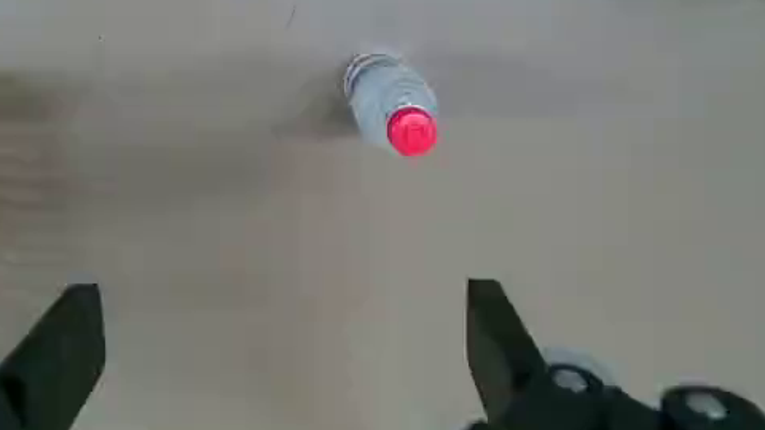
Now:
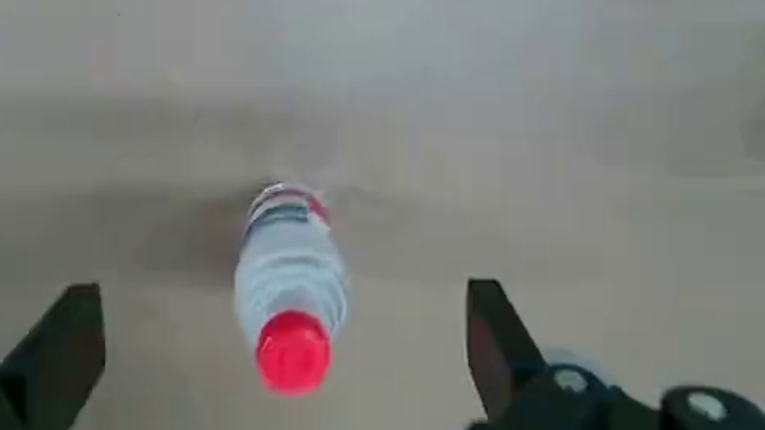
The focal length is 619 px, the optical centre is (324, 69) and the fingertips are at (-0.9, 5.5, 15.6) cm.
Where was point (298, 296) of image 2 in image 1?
[407, 99]
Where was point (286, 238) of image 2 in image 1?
[386, 73]
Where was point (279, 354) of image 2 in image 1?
[404, 130]
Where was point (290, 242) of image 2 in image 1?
[391, 76]
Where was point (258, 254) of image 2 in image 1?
[368, 87]
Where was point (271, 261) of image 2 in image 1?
[381, 86]
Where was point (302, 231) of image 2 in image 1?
[396, 71]
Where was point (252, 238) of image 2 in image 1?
[359, 82]
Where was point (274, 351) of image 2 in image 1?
[400, 128]
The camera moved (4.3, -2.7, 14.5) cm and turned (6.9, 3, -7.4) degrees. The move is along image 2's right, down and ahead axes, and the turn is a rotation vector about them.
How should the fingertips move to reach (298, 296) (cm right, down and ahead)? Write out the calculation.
Match in image 1: (407, 99)
Lens distortion: small
Corrected for the turn = (407, 99) rotated by (-6.9, -3, 7.4) degrees = (366, 182)
Shift in y = 182 - 296 = -114 px
Pixels from centre = 182 - 69 = 113 px
Depth = (focal length * move down - pixels from centre * move ahead) / shift = (619 * (-2.7) - 113 * 14.5) / (-114) = (-1671.3 - 1638.5) / (-114) = -3309.8 / (-114) = 29.0 cm
Right of the camera = (x - centre x) * depth / focal length = (298 - 324) * 29.0 / 619 = -1.2 cm
Down from the camera = (y - centre y) * depth / focal length = (296 - 69) * 29.0 / 619 = 10.6 cm
Offset = (right, down, depth) - fingertips = (-1.2, 10.6, 29.0) - (-0.9, 5.5, 15.6) = (-0.3, 5.1, 13.4) cm
Between the fingers? no
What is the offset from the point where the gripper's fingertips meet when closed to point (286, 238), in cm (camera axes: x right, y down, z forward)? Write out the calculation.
Match in image 1: (386, 73)
Lens distortion: small
Corrected for the turn = (386, 73) rotated by (-6.9, -3, 7.4) degrees = (348, 154)
Shift in y = 154 - 238 = -84 px
Pixels from centre = 154 - 69 = 85 px
Depth = (focal length * move down - pixels from centre * move ahead) / shift = (619 * (-2.7) - 85 * 14.5) / (-84) = (-1671.3 - 1232.5) / (-84) = -2903.8 / (-84) = 34.6 cm
Right of the camera = (x - centre x) * depth / focal length = (286 - 324) * 34.6 / 619 = -2.1 cm
Down from the camera = (y - centre y) * depth / focal length = (238 - 69) * 34.6 / 619 = 9.4 cm
Offset = (right, down, depth) - fingertips = (-2.1, 9.4, 34.6) - (-0.9, 5.5, 15.6) = (-1.2, 3.9, 19.0) cm
Between the fingers? no
